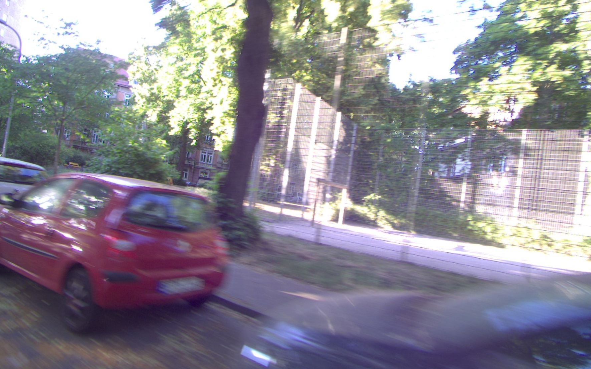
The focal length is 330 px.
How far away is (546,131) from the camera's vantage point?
22.7 feet

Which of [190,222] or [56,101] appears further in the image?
[56,101]

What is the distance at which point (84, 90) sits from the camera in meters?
14.4

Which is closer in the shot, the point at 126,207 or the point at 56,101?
the point at 126,207

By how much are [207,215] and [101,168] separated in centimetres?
1395

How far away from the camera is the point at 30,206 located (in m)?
4.10

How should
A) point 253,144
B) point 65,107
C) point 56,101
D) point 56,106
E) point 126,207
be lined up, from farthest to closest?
1. point 56,106
2. point 65,107
3. point 56,101
4. point 253,144
5. point 126,207

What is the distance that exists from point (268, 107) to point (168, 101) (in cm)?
2844

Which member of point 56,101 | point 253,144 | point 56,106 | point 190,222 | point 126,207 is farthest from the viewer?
point 56,106

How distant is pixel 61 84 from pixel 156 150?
15.8 ft

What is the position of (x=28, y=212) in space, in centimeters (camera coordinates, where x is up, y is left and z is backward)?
(-31, 311, -395)

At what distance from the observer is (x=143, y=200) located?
343 centimetres

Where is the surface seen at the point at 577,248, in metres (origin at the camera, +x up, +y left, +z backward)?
(-2.93, -13.40, -15.21)

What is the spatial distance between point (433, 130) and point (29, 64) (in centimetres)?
1272

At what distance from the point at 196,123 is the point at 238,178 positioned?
25.5 meters

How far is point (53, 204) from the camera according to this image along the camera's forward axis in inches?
152

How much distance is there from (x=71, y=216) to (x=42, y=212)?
81 cm

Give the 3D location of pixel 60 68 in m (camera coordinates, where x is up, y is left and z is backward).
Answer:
(3.91, 8.20, -11.90)

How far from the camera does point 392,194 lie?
20.3 metres

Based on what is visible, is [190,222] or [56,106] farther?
[56,106]

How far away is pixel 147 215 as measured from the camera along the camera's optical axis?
11.3 ft

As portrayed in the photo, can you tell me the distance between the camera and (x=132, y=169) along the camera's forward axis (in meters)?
14.5

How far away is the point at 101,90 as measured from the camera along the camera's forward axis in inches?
582
